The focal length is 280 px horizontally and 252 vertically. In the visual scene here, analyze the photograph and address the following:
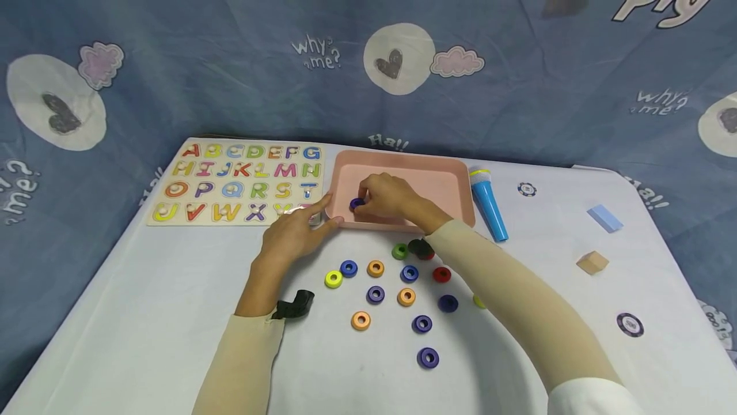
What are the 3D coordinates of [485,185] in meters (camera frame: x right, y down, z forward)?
(0.215, -0.049, 0.557)

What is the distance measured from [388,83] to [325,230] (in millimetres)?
321

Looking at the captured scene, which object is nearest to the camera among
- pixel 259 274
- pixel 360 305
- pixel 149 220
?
pixel 259 274

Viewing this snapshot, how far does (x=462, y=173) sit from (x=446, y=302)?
28.4 cm

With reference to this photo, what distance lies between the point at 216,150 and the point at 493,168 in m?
0.602

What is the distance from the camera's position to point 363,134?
65.8cm

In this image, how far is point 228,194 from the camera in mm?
528

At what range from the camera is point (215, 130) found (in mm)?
628

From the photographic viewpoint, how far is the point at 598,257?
0.482 m

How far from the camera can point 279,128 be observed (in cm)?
64.8

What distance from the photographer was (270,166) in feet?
1.877

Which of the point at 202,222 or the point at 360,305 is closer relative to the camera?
the point at 360,305

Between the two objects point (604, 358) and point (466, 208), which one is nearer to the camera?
point (604, 358)

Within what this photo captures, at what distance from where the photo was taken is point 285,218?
0.425m

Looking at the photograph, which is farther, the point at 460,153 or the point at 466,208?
the point at 460,153

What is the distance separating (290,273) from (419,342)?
23.1 cm

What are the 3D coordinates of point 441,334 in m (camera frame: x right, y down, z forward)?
(0.097, 0.216, 0.428)

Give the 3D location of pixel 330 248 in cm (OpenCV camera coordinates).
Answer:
(-8.4, 8.3, 49.5)

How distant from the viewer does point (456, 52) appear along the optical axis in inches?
18.82

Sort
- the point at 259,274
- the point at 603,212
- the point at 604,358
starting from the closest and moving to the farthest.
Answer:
the point at 604,358 → the point at 259,274 → the point at 603,212

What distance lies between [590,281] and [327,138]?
62.7 cm

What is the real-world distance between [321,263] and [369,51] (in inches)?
16.04

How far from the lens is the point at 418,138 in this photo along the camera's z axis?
0.645 meters
